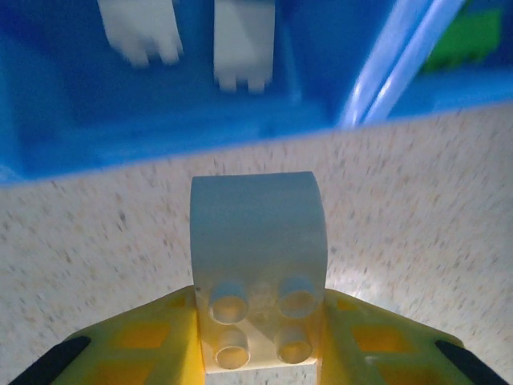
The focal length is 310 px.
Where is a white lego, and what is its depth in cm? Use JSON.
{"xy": [141, 30], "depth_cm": 14.0}
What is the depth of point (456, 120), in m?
0.209
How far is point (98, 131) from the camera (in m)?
0.173
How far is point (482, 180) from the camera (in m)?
0.219
